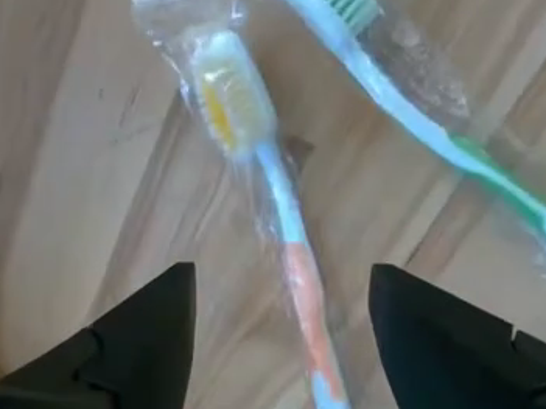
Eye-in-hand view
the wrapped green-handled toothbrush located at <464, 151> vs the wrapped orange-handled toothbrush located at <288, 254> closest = the wrapped green-handled toothbrush
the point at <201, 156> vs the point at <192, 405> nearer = the point at <201, 156>
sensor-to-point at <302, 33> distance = 13.5 centimeters
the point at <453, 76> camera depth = 14.0 centimeters
